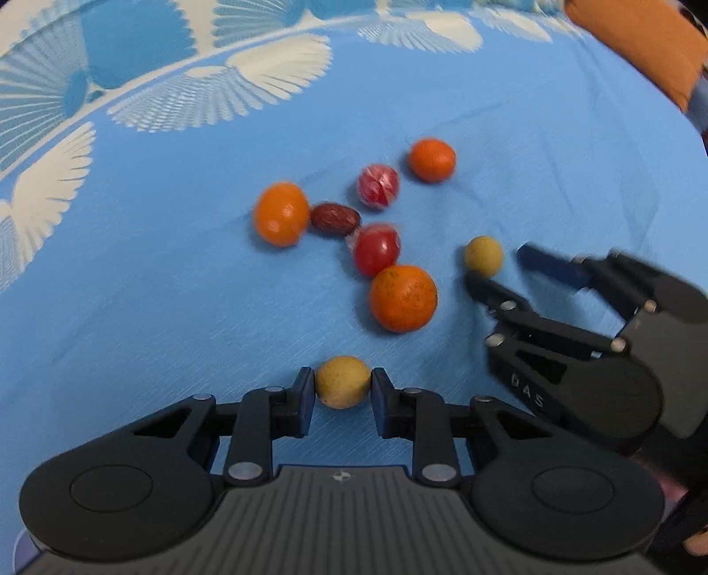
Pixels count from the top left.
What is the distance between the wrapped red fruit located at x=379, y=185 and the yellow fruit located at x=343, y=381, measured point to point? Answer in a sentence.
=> The Euclidean distance from the wrapped red fruit located at x=379, y=185 to the yellow fruit located at x=343, y=381 measures 13.0 cm.
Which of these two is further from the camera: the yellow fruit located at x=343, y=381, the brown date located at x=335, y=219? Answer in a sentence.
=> Between the yellow fruit located at x=343, y=381 and the brown date located at x=335, y=219, the more distant from the lens is the brown date.
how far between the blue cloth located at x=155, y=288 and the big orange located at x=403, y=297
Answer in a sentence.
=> As the crow flies, the blue cloth located at x=155, y=288 to the big orange located at x=403, y=297 is 15.6 cm.
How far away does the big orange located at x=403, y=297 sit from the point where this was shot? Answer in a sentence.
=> In this image, the depth of the big orange located at x=403, y=297 is roughly 16.7 cm.
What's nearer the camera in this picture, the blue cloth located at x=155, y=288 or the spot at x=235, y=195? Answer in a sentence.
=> The nearer to the camera, of the blue cloth located at x=155, y=288 and the spot at x=235, y=195, is the blue cloth located at x=155, y=288.
